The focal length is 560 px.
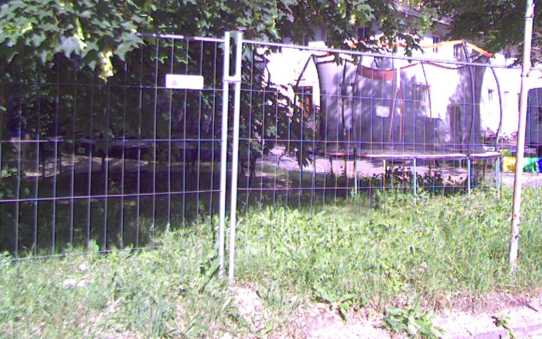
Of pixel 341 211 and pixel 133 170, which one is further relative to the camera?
pixel 133 170

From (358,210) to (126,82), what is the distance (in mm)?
3450

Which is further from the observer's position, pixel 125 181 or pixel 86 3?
pixel 125 181

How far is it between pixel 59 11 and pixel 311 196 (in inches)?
266

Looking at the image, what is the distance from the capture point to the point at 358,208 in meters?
7.95

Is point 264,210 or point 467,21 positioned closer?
point 264,210

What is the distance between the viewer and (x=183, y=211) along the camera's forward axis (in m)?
7.57

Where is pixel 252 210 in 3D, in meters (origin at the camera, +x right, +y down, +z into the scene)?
(-0.24, 0.51, 7.56)

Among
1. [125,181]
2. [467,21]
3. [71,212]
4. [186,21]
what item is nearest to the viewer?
[186,21]

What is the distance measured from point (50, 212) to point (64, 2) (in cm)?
400

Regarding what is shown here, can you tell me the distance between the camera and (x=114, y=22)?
3.28 m

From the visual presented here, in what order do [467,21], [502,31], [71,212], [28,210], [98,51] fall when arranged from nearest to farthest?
[98,51], [28,210], [71,212], [502,31], [467,21]

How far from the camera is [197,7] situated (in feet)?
14.4

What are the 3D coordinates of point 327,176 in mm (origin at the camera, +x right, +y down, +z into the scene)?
(1201, 131, 11801)

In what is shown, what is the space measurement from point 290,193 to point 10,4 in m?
6.83

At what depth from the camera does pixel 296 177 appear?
40.7 ft

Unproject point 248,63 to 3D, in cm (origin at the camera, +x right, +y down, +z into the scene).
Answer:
(-34, -153, 833)

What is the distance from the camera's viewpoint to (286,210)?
6.76 m

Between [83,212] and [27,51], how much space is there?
4.21 metres

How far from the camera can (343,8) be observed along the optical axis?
562 cm

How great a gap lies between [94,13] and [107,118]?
225 cm

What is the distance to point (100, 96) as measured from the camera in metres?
5.21

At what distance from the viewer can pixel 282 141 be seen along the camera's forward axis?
7395mm
